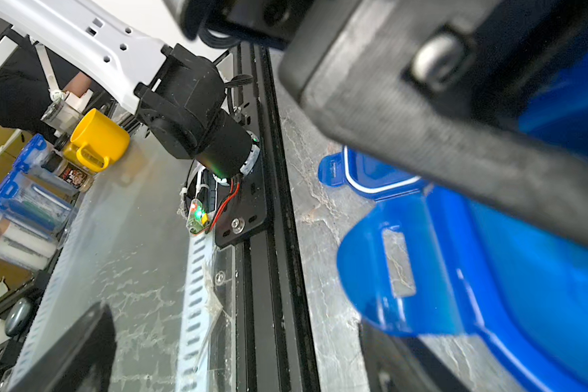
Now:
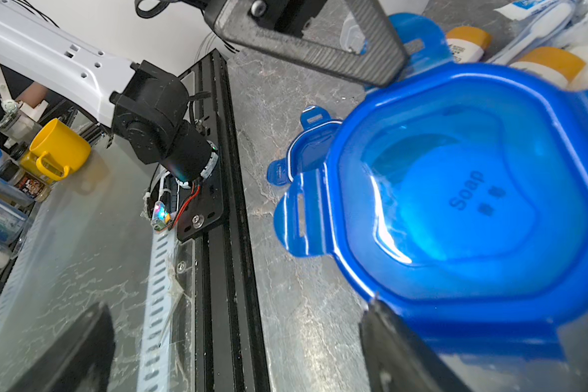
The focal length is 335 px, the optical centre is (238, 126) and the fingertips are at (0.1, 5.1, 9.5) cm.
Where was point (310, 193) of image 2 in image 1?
[415, 238]
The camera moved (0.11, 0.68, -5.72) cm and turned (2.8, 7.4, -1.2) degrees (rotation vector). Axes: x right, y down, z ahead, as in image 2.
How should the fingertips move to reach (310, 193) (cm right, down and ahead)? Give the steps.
Match in image 1: (415, 238)
Lens distortion: small
Without the rotation = (415, 238) rotated by (-2.8, -7.4, 1.2) degrees = (363, 253)
Shift in y = 253 − 193 = 60 px
Pixels from centre = 253 − 126 = 127 px
Depth = (focal length × move down − pixels from centre × move ahead) ÷ shift = (335 × 0.68 − 127 × (-5.72)) ÷ 60 = (227.8 − (-726.44)) ÷ 60 = 954.24 ÷ 60 = 15.9 cm
Right of the camera ≈ 3.4 cm
Down from the camera ≈ 3.0 cm
From the fingertips = (right, down, depth) − fingertips = (3.4, 3.0, 15.9) − (0.1, 5.1, 9.5) = (3.3, -2.1, 6.4) cm
Between the fingers? no
